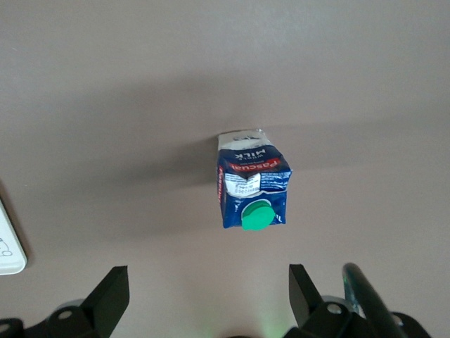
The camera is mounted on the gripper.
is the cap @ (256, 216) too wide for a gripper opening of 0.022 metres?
Yep
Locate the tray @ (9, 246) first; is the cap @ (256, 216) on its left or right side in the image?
Right
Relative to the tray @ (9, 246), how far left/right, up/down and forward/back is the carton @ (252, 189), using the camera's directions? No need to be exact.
Right: 0.45 metres, then up: 0.13 metres, then back: 0.27 metres
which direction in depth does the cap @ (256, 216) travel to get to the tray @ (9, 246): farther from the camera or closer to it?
Farther
